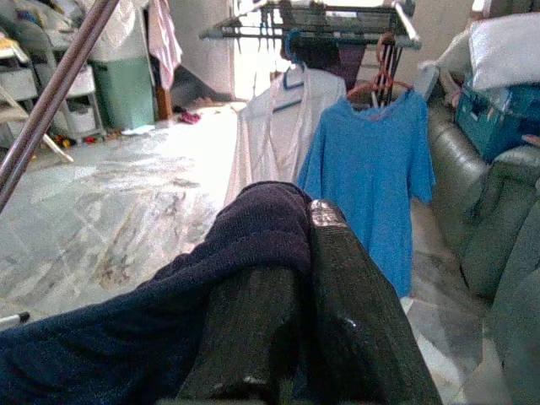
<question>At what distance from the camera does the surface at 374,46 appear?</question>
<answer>The surface at 374,46 sits about 851 millimeters away.</answer>
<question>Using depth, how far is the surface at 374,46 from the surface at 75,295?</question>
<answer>~1240 millimeters</answer>
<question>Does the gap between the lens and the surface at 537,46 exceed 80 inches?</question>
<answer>no</answer>
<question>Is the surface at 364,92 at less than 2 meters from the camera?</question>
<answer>yes</answer>
